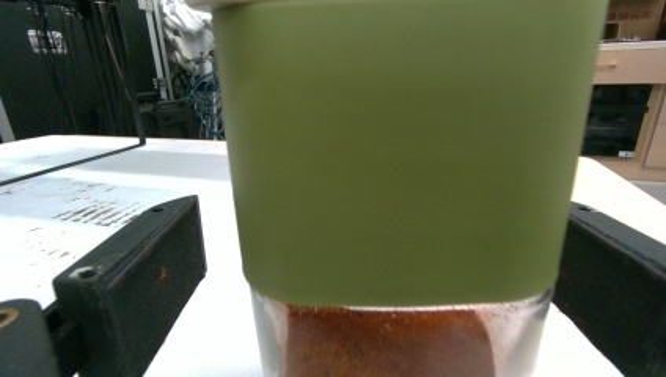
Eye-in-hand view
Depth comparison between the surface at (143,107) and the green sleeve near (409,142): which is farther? surface at (143,107)
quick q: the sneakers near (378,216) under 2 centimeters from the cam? not in the image
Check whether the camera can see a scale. nope
